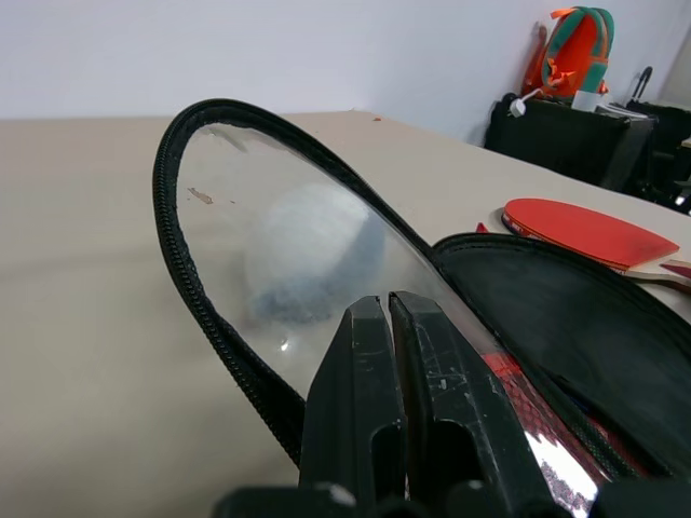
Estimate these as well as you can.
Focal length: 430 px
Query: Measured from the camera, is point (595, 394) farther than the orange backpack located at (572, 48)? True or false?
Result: False.
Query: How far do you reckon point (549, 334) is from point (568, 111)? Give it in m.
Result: 0.921
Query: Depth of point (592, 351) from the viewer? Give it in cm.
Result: 22.6
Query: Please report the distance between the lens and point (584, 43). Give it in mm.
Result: 989
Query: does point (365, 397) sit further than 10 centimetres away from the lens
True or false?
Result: False.
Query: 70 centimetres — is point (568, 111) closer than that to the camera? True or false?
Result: False.
